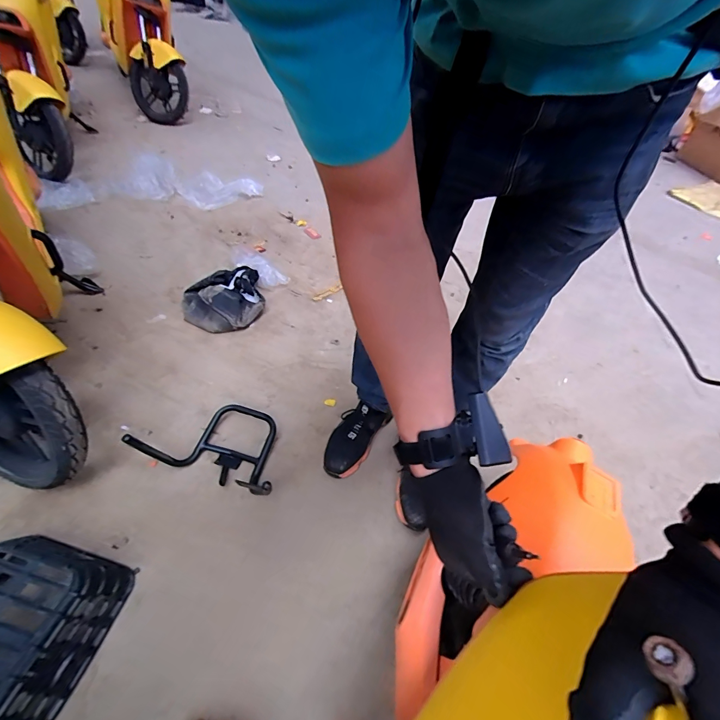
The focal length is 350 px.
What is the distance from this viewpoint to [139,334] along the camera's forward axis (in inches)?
44.86

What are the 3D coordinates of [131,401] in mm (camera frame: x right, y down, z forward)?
(-628, 114, 977)

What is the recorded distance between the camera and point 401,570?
2.490 ft

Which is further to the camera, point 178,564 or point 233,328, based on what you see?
point 233,328

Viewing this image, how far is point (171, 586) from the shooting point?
0.713m

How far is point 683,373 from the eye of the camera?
3.849 ft

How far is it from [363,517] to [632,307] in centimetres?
139.1

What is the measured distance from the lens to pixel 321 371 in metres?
1.100

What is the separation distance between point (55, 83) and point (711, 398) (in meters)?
3.014

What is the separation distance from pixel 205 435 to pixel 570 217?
879mm

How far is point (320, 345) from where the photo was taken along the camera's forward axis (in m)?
1.170

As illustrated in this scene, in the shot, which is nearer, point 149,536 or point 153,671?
point 153,671

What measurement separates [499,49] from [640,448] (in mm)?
1066

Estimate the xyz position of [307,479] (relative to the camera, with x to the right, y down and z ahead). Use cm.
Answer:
(-13.0, 29.3, 86.4)

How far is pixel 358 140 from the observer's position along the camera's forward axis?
22.3cm

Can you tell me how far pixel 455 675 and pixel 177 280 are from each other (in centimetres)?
140.1

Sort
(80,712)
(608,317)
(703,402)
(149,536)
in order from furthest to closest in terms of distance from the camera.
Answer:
(608,317), (703,402), (149,536), (80,712)

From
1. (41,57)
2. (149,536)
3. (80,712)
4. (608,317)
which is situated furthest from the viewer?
(41,57)

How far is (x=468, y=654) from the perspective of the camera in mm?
332

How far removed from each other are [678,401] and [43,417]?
1.667 metres

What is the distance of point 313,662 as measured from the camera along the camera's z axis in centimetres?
65.0

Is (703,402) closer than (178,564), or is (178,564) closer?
(178,564)

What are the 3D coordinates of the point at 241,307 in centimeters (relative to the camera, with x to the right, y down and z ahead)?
(-40.5, -17.9, 121.2)
